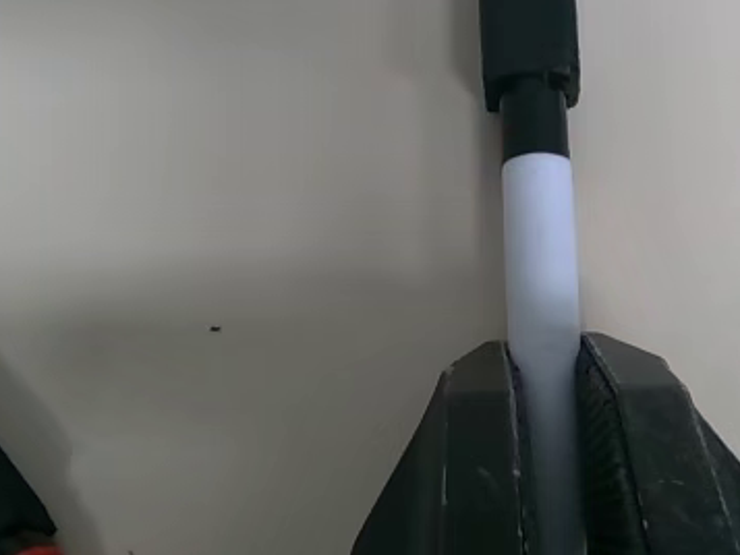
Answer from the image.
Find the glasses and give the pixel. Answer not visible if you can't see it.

not visible

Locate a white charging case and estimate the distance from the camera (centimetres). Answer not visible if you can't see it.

not visible

I want to know how far point (452, 139) is from the camera. Tell me briefly.

Looks like 10.9 centimetres.

At which pixel can you see the white marker, and how far away, in centimetres? Answer not visible if you can't see it.

(542, 239), 9.6 centimetres

